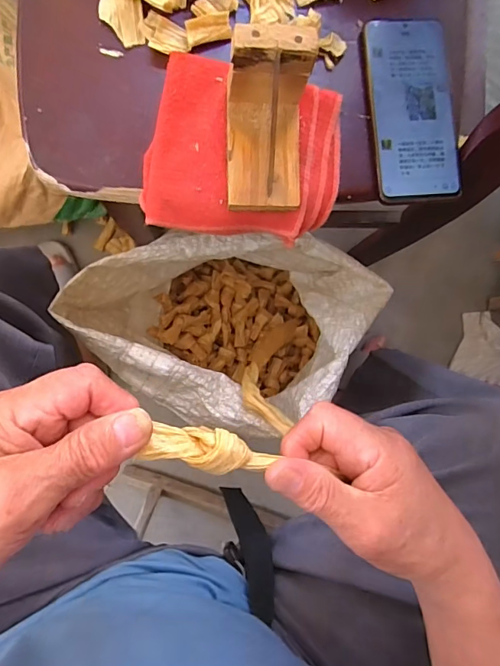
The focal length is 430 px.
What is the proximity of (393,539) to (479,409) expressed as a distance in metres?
0.188

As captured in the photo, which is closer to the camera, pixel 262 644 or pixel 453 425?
pixel 262 644

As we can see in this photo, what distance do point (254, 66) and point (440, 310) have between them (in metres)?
0.655

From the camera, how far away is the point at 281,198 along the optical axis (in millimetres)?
359

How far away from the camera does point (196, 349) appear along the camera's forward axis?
2.135ft

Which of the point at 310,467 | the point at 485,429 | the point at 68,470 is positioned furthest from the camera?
the point at 485,429

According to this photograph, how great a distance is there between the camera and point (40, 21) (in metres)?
0.372

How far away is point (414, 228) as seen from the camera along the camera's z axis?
58.5cm

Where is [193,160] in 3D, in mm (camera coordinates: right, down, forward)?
(-48, -148, 370)

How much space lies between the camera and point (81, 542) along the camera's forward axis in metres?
0.401

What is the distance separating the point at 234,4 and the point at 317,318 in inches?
12.99

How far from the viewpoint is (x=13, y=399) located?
7.55 inches

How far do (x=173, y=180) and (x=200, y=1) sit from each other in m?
0.157

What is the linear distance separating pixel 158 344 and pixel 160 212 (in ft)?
1.070

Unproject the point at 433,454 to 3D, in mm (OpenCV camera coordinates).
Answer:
(154, 103, 365)

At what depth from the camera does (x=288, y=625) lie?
379 millimetres

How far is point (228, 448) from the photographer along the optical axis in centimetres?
21.7

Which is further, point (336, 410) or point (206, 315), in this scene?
point (206, 315)

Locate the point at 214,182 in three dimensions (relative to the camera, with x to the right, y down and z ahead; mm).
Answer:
(-31, -129, 372)

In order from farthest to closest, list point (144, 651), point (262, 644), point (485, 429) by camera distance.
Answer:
point (485, 429), point (262, 644), point (144, 651)

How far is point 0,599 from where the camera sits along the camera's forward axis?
0.346 m

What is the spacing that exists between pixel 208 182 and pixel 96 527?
13.41 inches

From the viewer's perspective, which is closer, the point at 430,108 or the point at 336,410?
the point at 336,410
